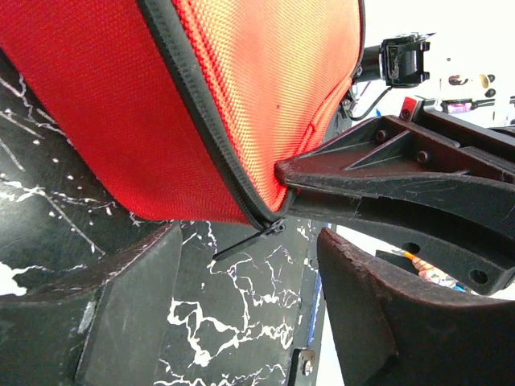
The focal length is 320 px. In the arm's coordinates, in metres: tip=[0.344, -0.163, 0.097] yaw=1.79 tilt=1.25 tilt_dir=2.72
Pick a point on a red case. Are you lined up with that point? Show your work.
Red case: pixel (181, 98)
Going straight down, the gripper lands at: (248, 235)
Error right in the picture ≈ -0.047 m
Error up in the picture ≈ 0.052 m
Picture right, in the arm's axes = (cos(yaw), sin(yaw)) = (cos(1.79), sin(1.79)) = (-0.217, 0.976)
Picture up, in the arm's axes = (-sin(yaw), cos(yaw)) = (-0.976, -0.217)
Move = error right × picture right + error up × picture up = -0.047 × (-0.217, 0.976) + 0.052 × (-0.976, -0.217) = (-0.041, -0.057) m
Goal = tip + move = (0.344, -0.163) + (-0.041, -0.057) = (0.303, -0.220) m
Distance to move = √((-0.041)² + (-0.057)²) = 0.070 m
Lined up (within 0.02 m)? 0.070 ≥ 0.02, so no
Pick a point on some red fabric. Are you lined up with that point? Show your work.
Red fabric: pixel (278, 59)
Going straight down, the gripper lands at: (248, 235)
Error right in the picture ≈ 0.016 m
Error up in the picture ≈ 0.088 m
Picture right, in the arm's axes = (cos(yaw), sin(yaw)) = (cos(1.79), sin(1.79)) = (-0.217, 0.976)
Picture up, in the arm's axes = (-sin(yaw), cos(yaw)) = (-0.976, -0.217)
Move = error right × picture right + error up × picture up = 0.016 × (-0.217, 0.976) + 0.088 × (-0.976, -0.217) = (-0.089, -0.003) m
Goal = tip + move = (0.344, -0.163) + (-0.089, -0.003) = (0.255, -0.166) m
Distance to move = √((-0.089)² + (-0.003)²) = 0.089 m
Lined up (within 0.02 m)? 0.089 ≥ 0.02, so no
